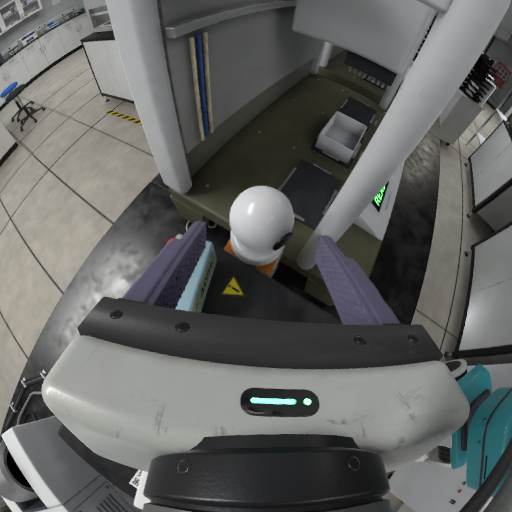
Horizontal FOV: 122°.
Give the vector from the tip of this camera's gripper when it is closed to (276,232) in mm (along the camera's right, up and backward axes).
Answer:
(15, 10, -30)

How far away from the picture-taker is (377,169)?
0.532ft

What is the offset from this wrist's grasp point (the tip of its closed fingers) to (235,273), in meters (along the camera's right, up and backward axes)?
(-0.030, -0.034, -0.083)

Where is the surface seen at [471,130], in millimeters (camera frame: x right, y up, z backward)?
(3638, 2119, -2495)

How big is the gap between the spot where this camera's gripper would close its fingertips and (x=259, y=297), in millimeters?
97

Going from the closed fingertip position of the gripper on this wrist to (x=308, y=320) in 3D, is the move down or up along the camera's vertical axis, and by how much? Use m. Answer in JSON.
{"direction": "down", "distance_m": 0.090}

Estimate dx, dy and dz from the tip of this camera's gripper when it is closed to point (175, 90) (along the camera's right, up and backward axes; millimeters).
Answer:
(-108, 197, -35)

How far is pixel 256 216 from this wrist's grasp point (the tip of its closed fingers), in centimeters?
3.3

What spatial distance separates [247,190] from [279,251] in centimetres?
9.0

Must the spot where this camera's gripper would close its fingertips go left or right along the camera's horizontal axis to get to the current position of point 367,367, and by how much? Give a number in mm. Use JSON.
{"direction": "right", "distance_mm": 29}

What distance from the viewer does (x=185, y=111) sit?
0.287m

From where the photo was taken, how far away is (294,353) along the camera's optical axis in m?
0.066

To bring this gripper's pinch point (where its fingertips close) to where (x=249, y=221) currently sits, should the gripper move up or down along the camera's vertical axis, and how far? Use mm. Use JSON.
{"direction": "up", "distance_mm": 20}

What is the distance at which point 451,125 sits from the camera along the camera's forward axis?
1810mm

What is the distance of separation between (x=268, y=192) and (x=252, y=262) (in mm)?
98

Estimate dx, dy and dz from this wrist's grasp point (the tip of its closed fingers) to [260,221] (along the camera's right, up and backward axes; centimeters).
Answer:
(-0.1, 2.0, -2.2)

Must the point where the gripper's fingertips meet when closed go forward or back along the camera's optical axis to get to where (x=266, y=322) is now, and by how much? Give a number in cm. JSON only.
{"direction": "back", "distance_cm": 13.0}

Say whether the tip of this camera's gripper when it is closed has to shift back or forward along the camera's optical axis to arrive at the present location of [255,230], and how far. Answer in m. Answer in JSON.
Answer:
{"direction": "forward", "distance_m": 0.027}

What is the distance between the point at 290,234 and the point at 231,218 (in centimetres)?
6.4

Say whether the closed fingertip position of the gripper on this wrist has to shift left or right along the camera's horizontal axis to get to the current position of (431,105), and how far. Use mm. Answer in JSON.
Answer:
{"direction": "right", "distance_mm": 99}
